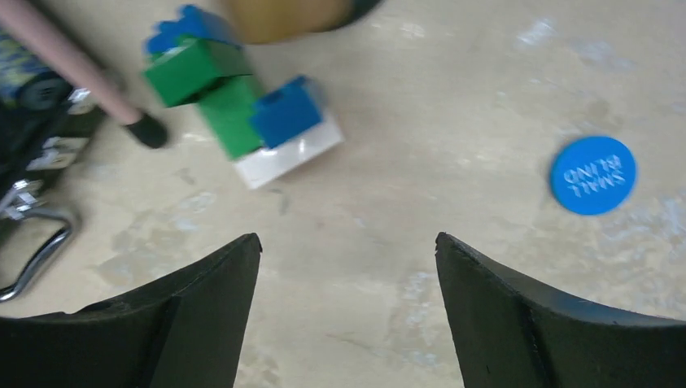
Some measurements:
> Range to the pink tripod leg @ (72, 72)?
About 0.184 m
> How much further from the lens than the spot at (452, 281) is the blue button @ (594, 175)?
About 0.090 m
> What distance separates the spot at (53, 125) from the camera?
About 0.214 m
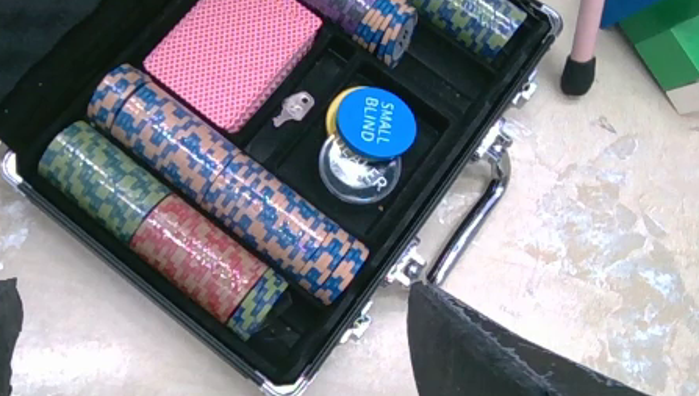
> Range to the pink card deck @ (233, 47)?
About 0.404 m
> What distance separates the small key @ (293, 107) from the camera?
About 0.422 m
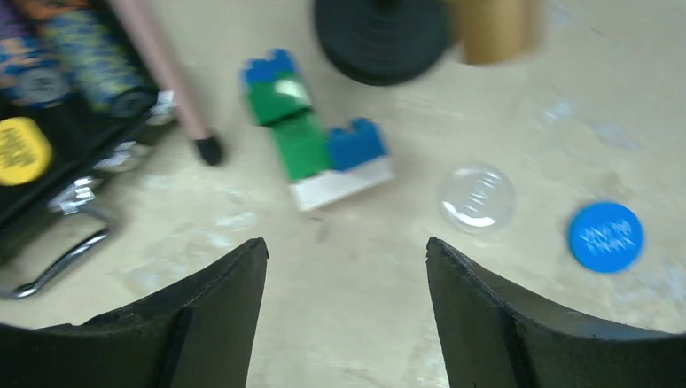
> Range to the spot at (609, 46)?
About 0.273 m
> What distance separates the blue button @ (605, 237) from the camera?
About 0.263 m
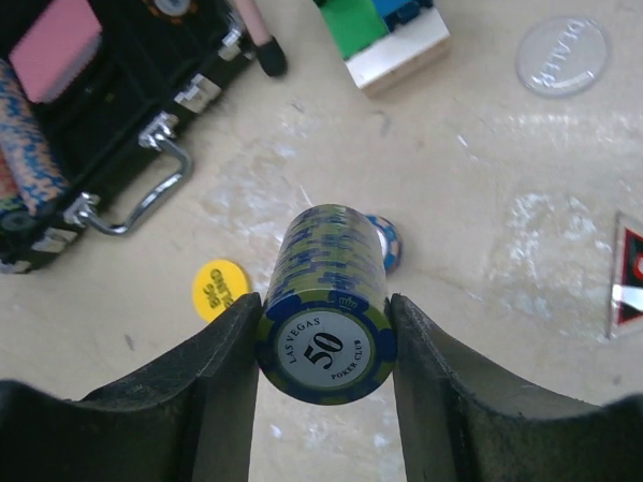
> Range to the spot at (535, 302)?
About 0.272 m
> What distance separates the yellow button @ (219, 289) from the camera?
About 0.355 m
